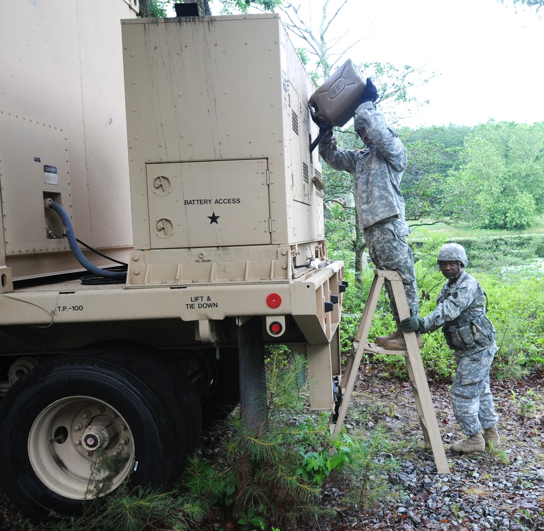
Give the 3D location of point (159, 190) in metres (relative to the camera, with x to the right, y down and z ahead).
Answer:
(-0.67, -0.45, 3.19)

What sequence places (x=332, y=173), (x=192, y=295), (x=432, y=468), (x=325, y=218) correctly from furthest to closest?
(x=325, y=218) → (x=332, y=173) → (x=432, y=468) → (x=192, y=295)

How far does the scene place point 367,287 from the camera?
9.38 metres

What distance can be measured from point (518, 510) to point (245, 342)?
198 cm

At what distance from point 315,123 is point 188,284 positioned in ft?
7.20

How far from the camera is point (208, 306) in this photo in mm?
2922

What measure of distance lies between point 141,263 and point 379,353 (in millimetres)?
1975

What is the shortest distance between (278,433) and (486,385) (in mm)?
2070

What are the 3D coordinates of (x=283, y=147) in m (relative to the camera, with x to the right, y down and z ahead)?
(0.07, -0.70, 3.18)

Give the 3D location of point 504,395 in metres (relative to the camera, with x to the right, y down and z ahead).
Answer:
(2.42, 1.36, 5.60)

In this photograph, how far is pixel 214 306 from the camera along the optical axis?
2.92 metres

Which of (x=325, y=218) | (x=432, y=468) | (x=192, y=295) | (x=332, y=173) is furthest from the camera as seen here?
(x=325, y=218)

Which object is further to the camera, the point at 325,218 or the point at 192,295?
the point at 325,218

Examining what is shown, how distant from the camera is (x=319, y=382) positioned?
3.47 metres

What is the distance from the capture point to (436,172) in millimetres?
9984

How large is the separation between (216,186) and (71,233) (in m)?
1.16

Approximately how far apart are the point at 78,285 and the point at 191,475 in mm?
1356

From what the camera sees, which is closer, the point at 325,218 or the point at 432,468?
the point at 432,468

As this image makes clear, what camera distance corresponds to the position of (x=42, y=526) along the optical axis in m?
3.12

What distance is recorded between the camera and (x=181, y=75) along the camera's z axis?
3.14 meters

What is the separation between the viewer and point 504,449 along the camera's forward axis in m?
4.25

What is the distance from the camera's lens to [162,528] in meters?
2.85
